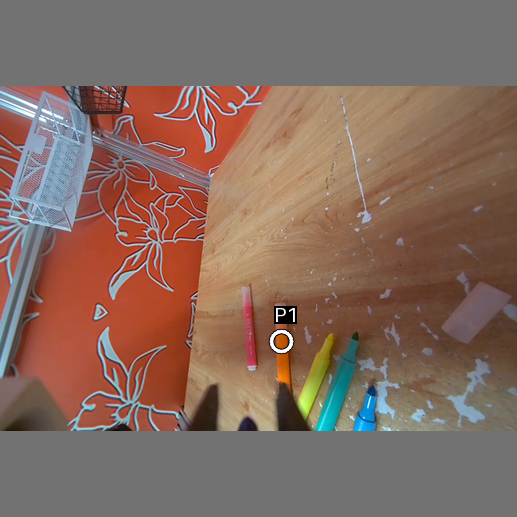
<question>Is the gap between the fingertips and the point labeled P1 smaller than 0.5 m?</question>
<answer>yes</answer>
